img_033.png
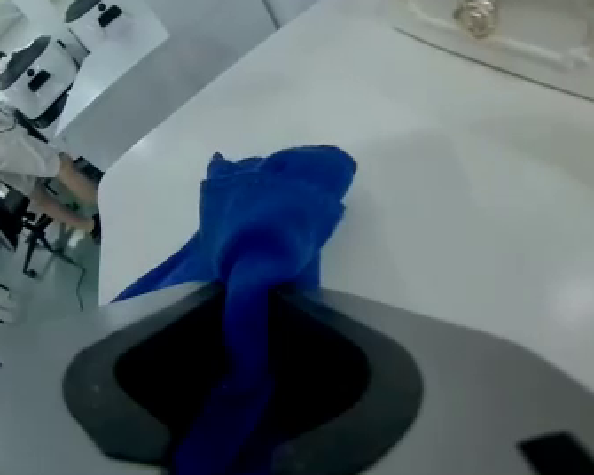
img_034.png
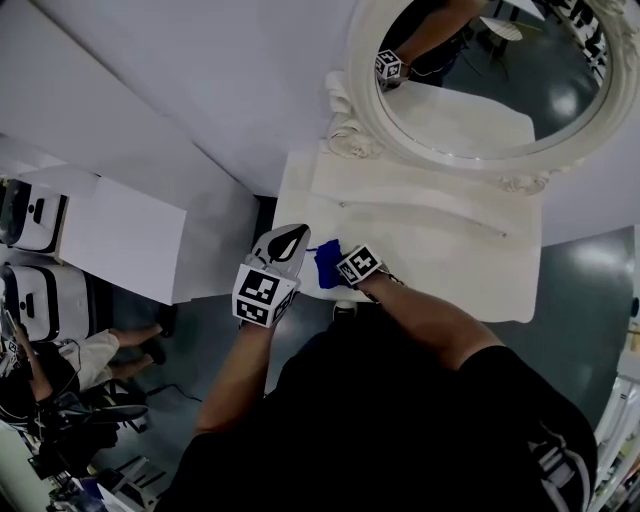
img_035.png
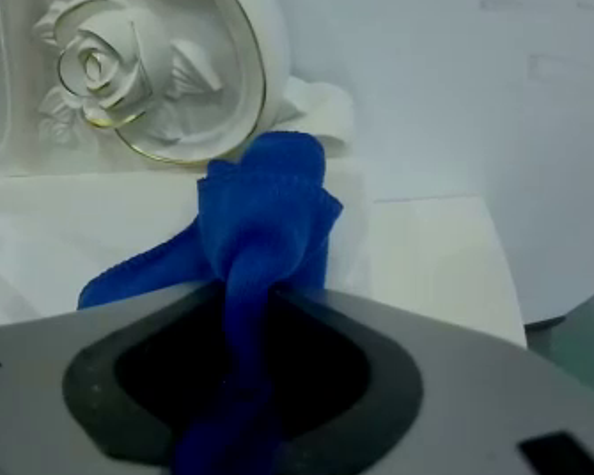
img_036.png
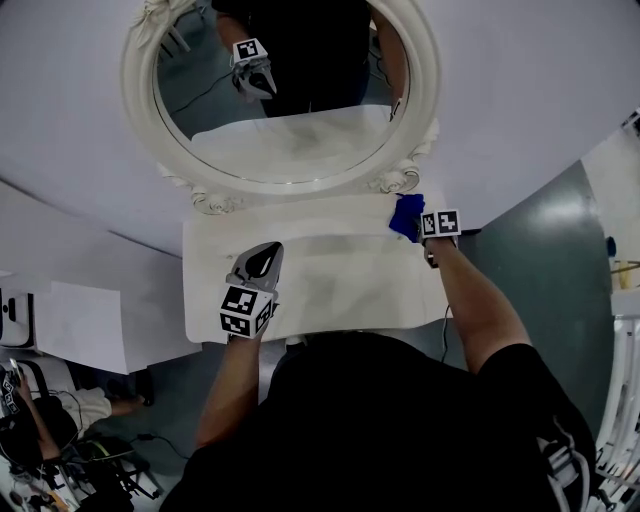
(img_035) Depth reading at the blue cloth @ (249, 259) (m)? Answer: 0.102 m
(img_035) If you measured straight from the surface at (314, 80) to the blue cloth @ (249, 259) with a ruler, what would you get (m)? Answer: 0.110 m
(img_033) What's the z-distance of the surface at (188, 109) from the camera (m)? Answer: 0.244 m
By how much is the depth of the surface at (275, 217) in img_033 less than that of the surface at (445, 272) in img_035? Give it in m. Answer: 0.108 m
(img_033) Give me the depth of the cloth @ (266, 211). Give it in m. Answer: 0.103 m
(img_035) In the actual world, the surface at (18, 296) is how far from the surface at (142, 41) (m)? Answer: 0.216 m
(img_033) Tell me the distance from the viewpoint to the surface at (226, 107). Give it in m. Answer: 0.221 m
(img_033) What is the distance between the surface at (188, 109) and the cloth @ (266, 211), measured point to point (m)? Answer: 0.213 m
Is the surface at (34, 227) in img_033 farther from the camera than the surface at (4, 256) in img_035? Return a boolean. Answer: true
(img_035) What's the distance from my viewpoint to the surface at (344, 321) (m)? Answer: 0.086 m
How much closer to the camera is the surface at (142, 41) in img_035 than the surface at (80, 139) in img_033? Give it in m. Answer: 0.394 m
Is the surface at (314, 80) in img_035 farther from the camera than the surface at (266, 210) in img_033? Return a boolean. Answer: true
